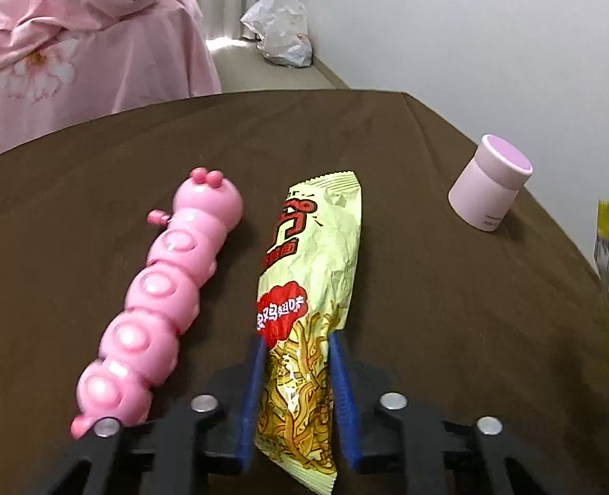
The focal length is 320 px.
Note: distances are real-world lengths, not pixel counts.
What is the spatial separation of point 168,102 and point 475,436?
1.096 ft

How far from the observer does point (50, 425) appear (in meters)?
0.091

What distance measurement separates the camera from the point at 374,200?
0.750 feet

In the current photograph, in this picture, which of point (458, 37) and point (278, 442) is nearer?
point (278, 442)

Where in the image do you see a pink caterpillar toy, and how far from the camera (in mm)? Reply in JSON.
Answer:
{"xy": [161, 299], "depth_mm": 121}

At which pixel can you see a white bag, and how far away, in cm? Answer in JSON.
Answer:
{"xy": [279, 26], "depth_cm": 136.8}

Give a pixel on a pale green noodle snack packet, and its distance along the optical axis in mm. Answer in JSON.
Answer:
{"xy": [314, 256], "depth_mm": 135}

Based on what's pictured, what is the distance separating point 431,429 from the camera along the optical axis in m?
0.064

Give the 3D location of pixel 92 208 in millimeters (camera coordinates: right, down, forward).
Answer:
(-135, -27, 172)

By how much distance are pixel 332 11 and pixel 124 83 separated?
4.693 ft

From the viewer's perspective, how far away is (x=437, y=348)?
15.9 cm

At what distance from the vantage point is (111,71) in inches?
10.83

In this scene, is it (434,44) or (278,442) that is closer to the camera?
(278,442)

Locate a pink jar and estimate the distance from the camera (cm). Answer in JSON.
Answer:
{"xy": [490, 189], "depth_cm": 21.3}

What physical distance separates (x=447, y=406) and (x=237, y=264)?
0.133 metres

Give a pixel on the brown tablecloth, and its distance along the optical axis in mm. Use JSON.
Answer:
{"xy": [454, 330], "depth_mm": 168}

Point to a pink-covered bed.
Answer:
[10, 63]

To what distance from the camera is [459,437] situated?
65 millimetres

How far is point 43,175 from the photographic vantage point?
0.183 m

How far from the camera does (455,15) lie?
2.223 feet

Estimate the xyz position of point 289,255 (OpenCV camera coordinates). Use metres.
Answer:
(-0.006, 0.003, 0.136)

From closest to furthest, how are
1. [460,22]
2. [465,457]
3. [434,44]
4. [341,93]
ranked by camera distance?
[465,457] → [341,93] → [460,22] → [434,44]

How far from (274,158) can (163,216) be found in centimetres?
10.5
